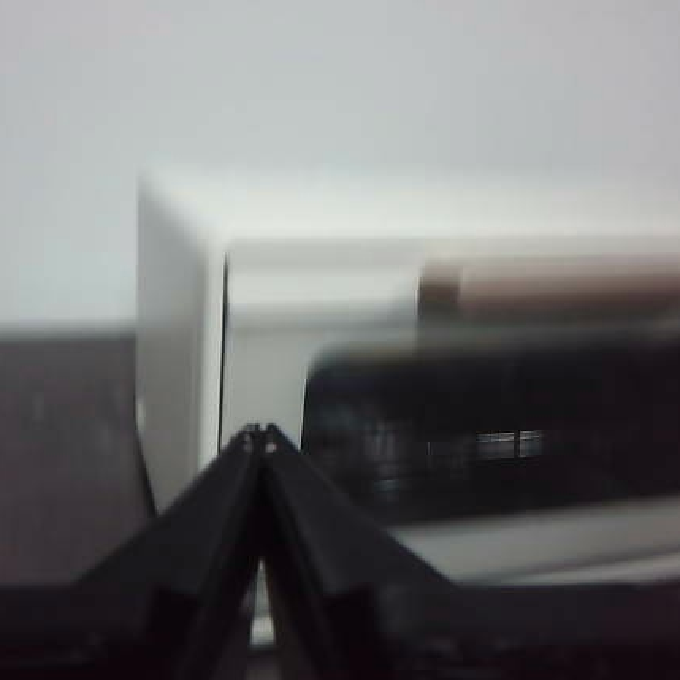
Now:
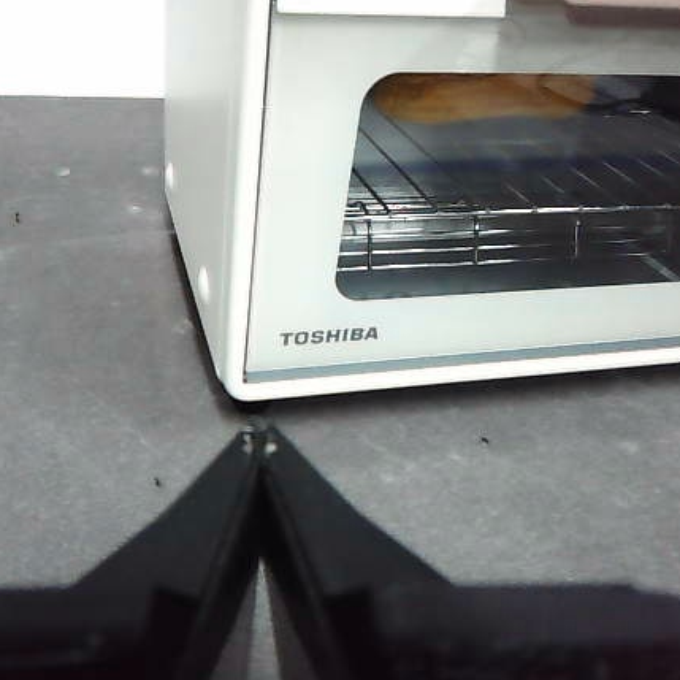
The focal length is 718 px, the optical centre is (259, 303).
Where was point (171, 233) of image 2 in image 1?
[141, 468]
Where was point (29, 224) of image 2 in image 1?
[4, 460]
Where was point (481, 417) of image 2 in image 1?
hidden
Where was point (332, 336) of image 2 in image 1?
hidden
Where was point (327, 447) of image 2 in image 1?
out of view
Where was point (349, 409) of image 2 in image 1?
hidden
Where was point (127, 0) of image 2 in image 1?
[106, 242]
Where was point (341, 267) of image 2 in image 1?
hidden
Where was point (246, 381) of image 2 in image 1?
hidden
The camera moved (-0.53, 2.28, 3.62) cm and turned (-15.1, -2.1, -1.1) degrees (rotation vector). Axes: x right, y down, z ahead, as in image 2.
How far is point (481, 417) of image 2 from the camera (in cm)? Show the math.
In image 1: hidden, so can't triangulate
Depth by eye ≈ 33.3 cm
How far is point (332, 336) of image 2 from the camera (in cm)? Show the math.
In image 1: hidden, so can't triangulate
Depth by eye ≈ 28.8 cm
